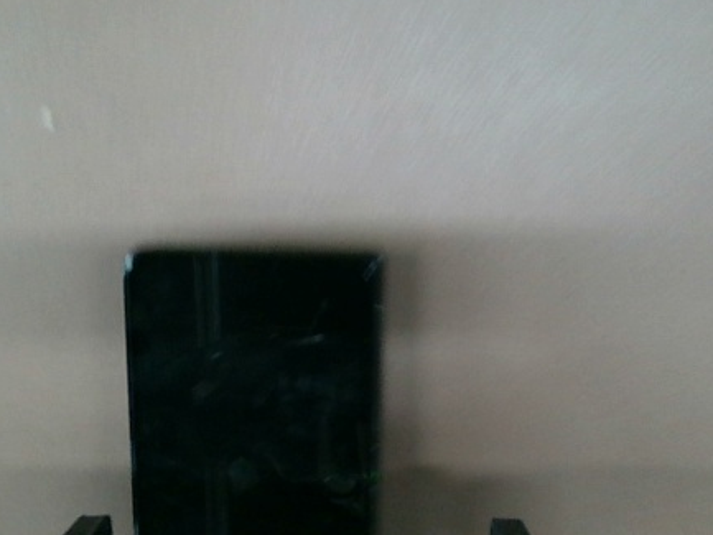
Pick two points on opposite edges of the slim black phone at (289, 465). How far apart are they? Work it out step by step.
Actual span: about 6.7 cm
Opposite edges: (134, 465), (377, 465)
Span in the image = 377 - 134 = 243 px
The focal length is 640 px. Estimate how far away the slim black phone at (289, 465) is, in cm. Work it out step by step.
Distance = focal length * actual span / span in the image = 640 * 6.7 / 243 = 17.6 cm
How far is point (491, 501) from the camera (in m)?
0.185
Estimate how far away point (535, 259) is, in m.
0.171
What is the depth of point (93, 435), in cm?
19.0
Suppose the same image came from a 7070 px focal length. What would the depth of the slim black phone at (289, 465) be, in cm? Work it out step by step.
Distance = focal length * actual span / span in the image = 7070 * 6.7 / 243 = 194.9 cm
